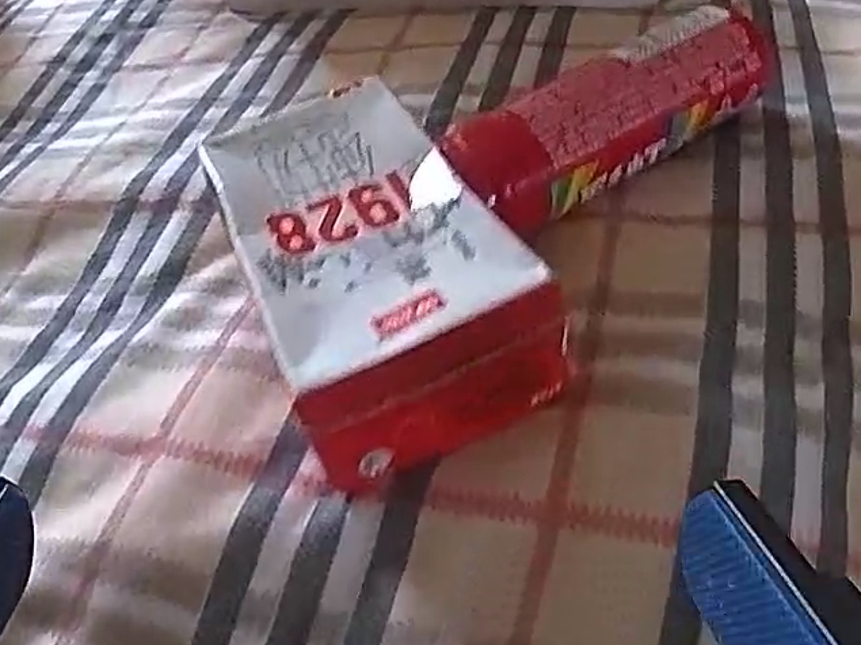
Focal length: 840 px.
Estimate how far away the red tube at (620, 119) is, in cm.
19.1
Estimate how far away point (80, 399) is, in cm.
17.8
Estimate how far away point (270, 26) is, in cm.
29.0
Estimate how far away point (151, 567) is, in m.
0.14
